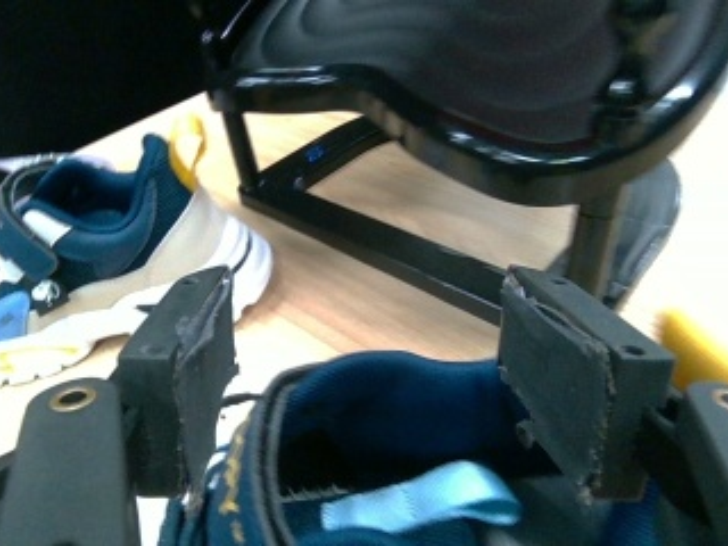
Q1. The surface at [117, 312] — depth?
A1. 10.1 in.

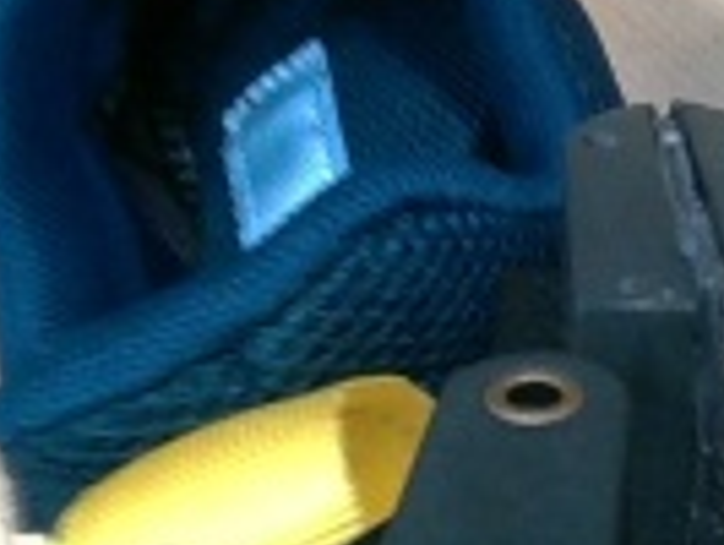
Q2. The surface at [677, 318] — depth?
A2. 3.1 in.

